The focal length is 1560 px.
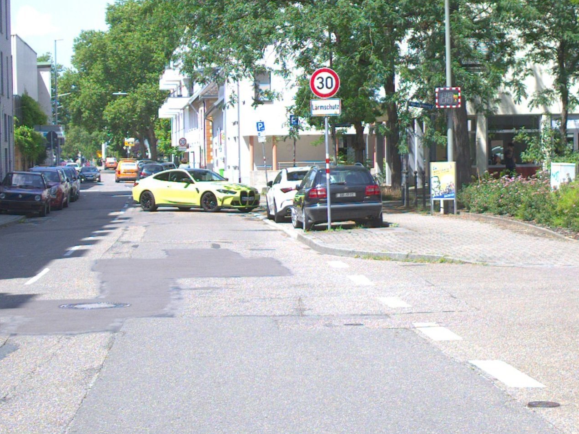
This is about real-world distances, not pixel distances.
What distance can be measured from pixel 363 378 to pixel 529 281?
29.2 ft

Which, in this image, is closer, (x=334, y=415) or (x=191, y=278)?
(x=334, y=415)

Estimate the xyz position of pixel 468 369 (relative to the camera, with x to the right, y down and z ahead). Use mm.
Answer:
(1309, 1104, 11399)

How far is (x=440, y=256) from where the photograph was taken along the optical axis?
23.5 m

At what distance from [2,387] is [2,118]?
53.2 meters

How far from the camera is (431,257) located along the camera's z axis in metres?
23.7

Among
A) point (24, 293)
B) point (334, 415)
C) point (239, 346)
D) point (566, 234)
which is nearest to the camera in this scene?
point (334, 415)

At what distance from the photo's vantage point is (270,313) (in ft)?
52.1

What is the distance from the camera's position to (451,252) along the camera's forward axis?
78.7 feet

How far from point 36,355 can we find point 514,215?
22.2 meters

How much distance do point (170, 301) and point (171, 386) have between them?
6423 millimetres

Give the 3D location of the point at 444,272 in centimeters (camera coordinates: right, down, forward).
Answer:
(210, 74, 2115)

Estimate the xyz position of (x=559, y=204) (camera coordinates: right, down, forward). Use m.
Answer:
(5.26, -0.24, 30.43)

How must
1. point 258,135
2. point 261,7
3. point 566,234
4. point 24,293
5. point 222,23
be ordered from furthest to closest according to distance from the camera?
point 258,135 > point 222,23 > point 261,7 > point 566,234 > point 24,293

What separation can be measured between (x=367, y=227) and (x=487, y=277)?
446 inches

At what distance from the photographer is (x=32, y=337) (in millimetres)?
14075

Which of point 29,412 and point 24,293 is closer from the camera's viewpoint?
point 29,412

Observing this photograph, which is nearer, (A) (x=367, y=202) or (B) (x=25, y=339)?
(B) (x=25, y=339)

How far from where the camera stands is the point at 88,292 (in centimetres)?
1884

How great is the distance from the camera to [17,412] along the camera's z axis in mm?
9654

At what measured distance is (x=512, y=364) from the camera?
38.4ft

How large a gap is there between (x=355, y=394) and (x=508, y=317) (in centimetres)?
536

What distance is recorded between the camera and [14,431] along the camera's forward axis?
895 cm
